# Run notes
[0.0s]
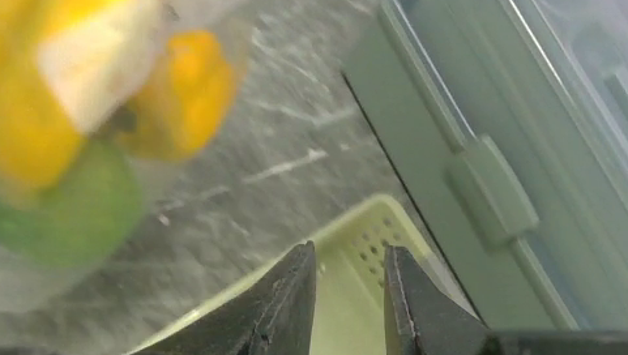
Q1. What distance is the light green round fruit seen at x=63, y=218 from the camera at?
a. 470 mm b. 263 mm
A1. b

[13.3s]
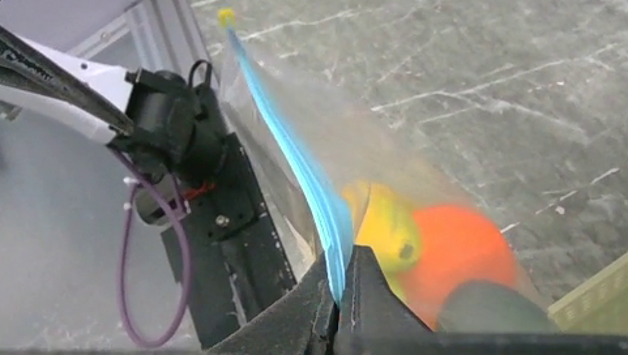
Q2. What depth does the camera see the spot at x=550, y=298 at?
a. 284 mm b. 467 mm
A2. b

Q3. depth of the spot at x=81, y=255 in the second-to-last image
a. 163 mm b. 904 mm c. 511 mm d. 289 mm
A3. d

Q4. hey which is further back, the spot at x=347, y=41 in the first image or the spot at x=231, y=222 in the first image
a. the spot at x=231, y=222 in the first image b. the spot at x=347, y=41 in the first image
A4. b

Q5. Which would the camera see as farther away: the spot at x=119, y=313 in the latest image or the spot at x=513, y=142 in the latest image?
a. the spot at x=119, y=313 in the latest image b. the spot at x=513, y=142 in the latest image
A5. a

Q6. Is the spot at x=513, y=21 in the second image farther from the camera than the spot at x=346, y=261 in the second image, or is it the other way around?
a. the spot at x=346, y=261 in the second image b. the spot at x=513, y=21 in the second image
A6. b

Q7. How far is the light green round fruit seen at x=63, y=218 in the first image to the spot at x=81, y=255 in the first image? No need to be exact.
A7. 33 mm

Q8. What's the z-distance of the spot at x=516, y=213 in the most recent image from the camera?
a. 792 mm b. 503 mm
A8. b

